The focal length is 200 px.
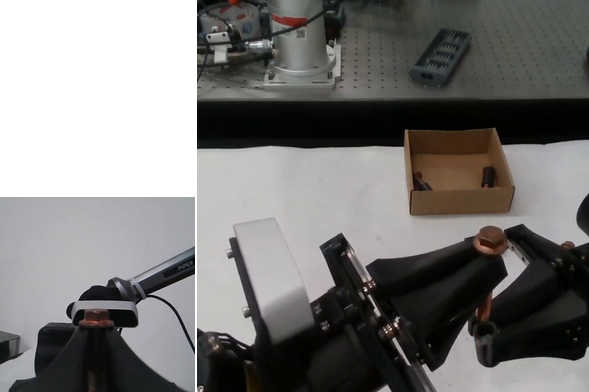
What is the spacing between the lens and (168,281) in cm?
26.8

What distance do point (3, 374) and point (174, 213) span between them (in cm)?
74.3

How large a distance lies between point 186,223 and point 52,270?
50.8cm

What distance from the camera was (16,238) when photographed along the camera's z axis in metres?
0.86

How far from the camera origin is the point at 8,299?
89.0cm

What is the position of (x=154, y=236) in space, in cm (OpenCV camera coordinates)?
(19.0, -19.5, 67.0)

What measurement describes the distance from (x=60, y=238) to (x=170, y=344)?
0.55 meters

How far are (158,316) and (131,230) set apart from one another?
1.008ft

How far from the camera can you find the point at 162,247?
66.1 centimetres

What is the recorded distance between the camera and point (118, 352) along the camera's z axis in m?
0.09

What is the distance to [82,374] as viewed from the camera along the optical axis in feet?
0.25

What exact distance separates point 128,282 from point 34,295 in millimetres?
644

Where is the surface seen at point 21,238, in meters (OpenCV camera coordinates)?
(-0.327, -0.238, 0.851)

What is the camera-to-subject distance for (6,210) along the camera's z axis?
87.5cm

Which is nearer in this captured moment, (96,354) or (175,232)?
(96,354)

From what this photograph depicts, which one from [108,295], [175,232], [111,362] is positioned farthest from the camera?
[175,232]

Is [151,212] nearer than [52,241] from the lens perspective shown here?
Yes

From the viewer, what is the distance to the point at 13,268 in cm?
87.1

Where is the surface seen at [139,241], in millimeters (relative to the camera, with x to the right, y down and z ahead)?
(143, -184, 686)

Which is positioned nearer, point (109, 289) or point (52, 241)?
point (109, 289)

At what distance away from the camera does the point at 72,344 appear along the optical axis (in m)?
0.09

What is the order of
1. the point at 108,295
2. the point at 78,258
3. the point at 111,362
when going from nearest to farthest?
the point at 111,362
the point at 108,295
the point at 78,258

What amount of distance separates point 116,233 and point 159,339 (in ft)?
1.29
